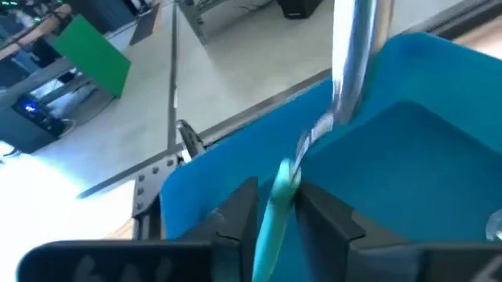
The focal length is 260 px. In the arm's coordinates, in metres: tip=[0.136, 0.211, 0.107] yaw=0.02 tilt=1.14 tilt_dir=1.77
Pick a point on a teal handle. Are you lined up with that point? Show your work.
Teal handle: pixel (273, 223)
Spot straight below the gripper: (276, 187)
Gap right in the picture ≈ -0.003 m
Gap up in the picture ≈ -0.015 m
Picture right, in the arm's axes = (cos(yaw), sin(yaw)) = (cos(0.02), sin(0.02)) = (1.000, 0.020)
Picture up, in the arm's axes = (-sin(yaw), cos(yaw)) = (-0.020, 1.000)
Move = gap right × picture right + gap up × picture up = -0.003 × (1.000, 0.020) + (-0.015) × (-0.020, 1.000) = (-0.003, -0.015) m
Goal = tip + move = (0.136, 0.211) + (-0.003, -0.015) = (0.133, 0.196) m
Length of the move = √((-0.003)² + (-0.015)²) = 0.015 m
Lined up (within 0.02 m)? 0.015 < 0.02, so yes
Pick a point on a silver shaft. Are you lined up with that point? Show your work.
Silver shaft: pixel (354, 54)
Spot straight below the gripper: (276, 187)
Gap right in the picture ≈ 0.040 m
Gap up in the picture ≈ 0.012 m
Picture right, in the arm's axes = (cos(yaw), sin(yaw)) = (cos(0.02), sin(0.02)) = (1.000, 0.020)
Picture up, in the arm's axes = (-sin(yaw), cos(yaw)) = (-0.020, 1.000)
Move = gap right × picture right + gap up × picture up = 0.040 × (1.000, 0.020) + 0.012 × (-0.020, 1.000) = (0.040, 0.013) m
Goal = tip + move = (0.136, 0.211) + (0.040, 0.013) = (0.176, 0.224) m
Length of the move = √(0.040² + 0.013²) = 0.042 m
Lined up (within 0.02 m)? 0.042 ≥ 0.02, so no
